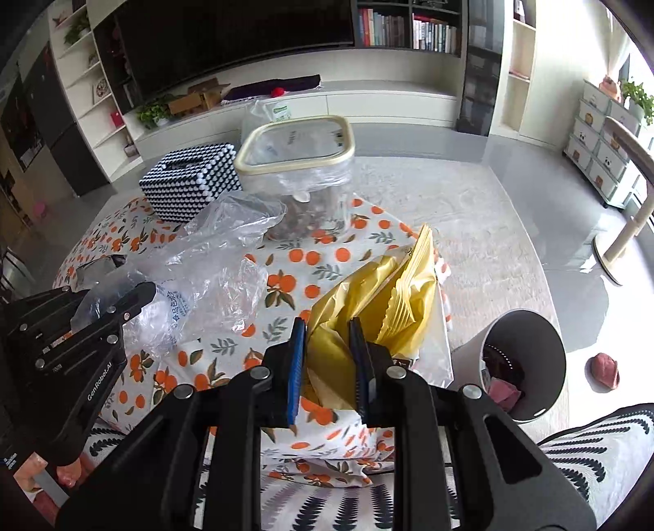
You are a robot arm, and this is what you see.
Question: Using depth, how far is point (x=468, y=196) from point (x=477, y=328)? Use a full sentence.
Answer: Point (x=477, y=328) lies at a distance from point (x=468, y=196) of about 24.3 inches.

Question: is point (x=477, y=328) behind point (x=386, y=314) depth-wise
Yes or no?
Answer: yes

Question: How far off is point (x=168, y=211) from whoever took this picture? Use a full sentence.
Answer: The camera is separated from point (x=168, y=211) by 16.5 inches.

